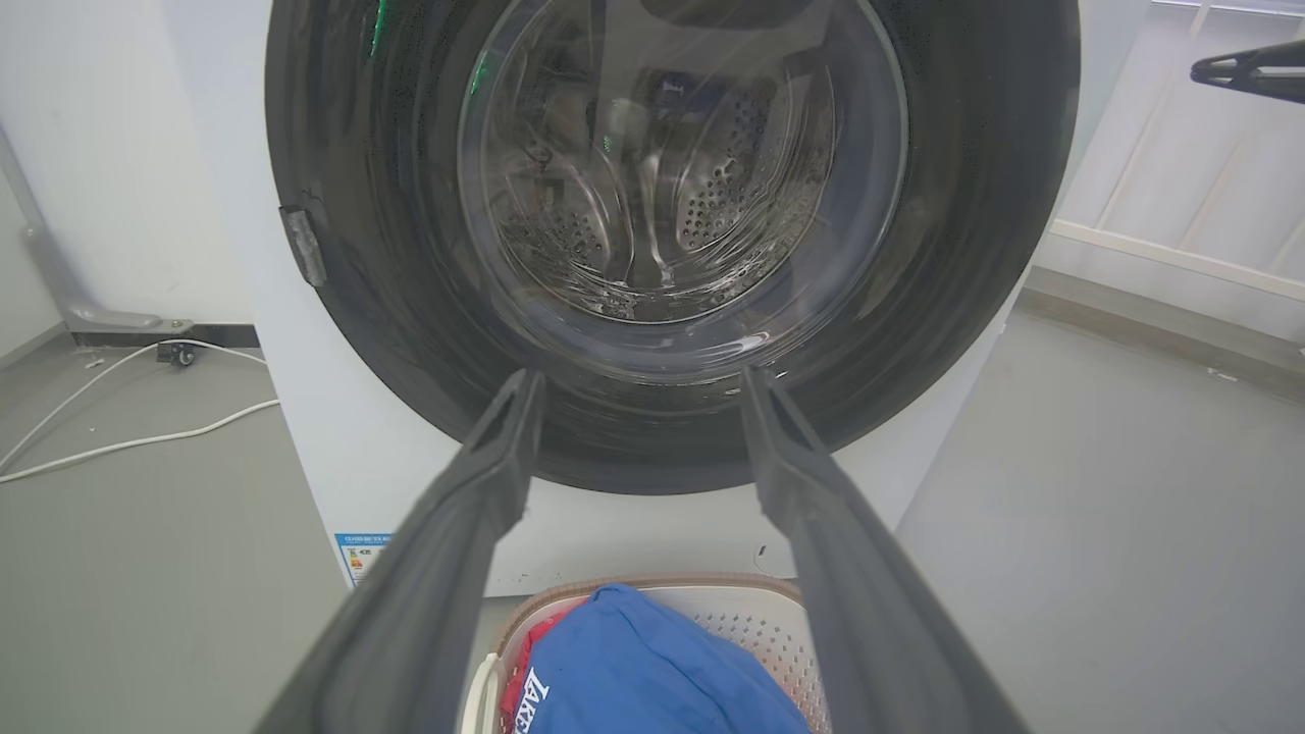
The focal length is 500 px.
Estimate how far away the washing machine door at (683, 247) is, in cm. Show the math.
Actual span: about 48.9 cm
Opposite edges: (290, 247), (1035, 247)
Apparent span = 1035 - 290 = 745 px
Depth = focal length * actual span / apparent span = 500 * 48.9 / 745 = 32.8 cm
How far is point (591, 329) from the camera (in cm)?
42.7
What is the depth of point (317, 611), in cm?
56.2
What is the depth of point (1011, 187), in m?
0.326
